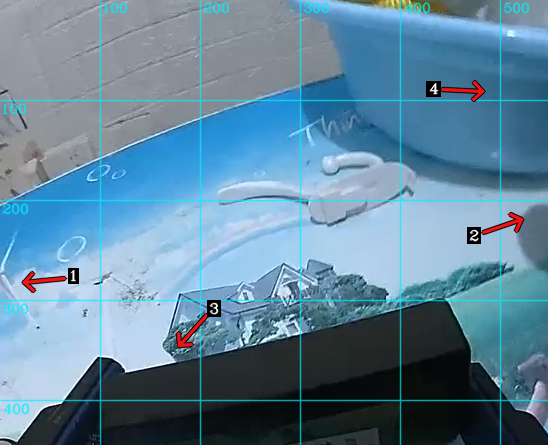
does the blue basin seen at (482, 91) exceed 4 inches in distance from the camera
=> Yes.
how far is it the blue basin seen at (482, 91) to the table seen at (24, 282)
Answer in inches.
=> Roughly 10.5 inches.
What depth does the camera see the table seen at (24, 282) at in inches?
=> Roughly 8.7 inches.
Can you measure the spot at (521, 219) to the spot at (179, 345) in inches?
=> Roughly 6.8 inches.
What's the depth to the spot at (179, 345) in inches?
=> Roughly 6.6 inches.
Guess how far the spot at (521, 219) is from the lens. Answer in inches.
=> Roughly 7.2 inches.
